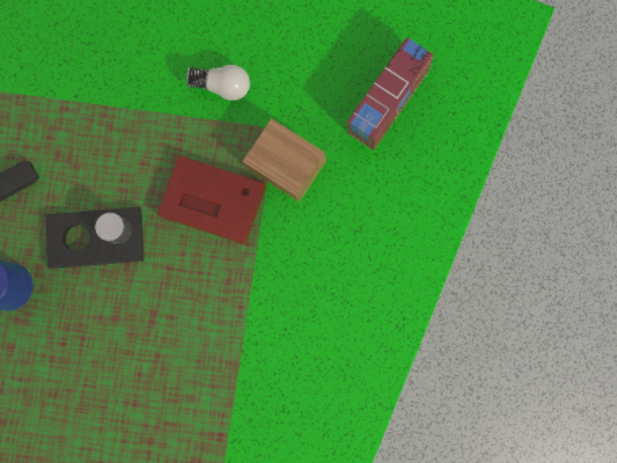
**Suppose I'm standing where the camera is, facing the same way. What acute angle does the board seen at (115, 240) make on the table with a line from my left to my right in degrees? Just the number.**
4

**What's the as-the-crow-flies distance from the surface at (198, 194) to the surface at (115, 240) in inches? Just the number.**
3

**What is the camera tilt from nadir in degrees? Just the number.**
8

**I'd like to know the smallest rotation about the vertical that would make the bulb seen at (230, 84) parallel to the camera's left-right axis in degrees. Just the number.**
8

